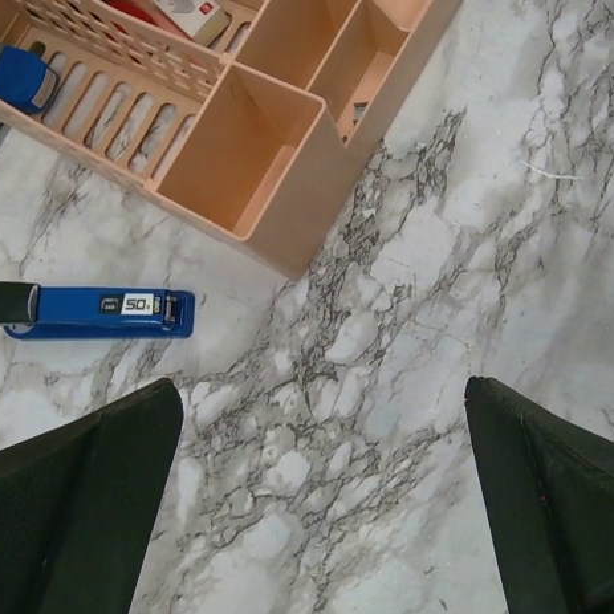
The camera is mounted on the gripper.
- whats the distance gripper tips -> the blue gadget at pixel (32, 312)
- about 10.2 in
